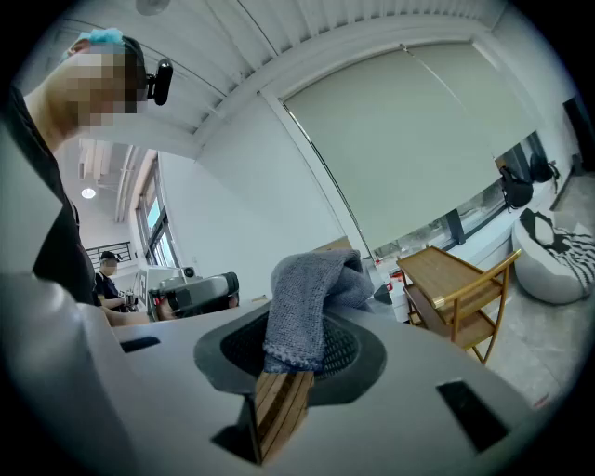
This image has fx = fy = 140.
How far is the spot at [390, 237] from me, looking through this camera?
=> 106.3 centimeters
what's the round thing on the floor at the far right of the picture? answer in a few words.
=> a light-coloured bean bag
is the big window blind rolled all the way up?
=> no, it's pulled down over most of the window.
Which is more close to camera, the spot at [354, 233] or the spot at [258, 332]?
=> the spot at [258, 332]
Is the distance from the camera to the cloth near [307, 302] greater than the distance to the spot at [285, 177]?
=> no
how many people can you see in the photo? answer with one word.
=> two
